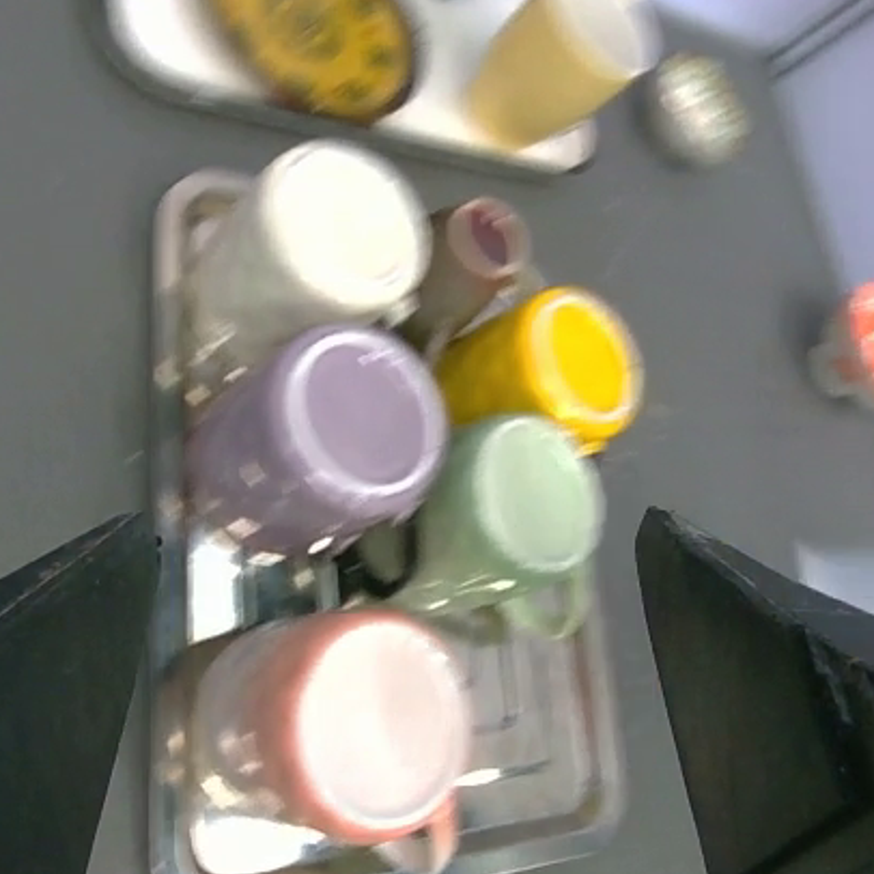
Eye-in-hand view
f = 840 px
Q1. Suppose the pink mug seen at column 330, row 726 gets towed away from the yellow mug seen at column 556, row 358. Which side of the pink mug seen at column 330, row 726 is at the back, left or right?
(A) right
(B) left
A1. (A) right

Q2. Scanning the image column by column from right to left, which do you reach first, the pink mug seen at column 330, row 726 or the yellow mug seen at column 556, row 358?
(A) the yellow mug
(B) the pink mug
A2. (A) the yellow mug

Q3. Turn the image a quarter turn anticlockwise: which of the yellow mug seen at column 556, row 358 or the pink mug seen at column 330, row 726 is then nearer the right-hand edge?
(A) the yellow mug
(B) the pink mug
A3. (B) the pink mug

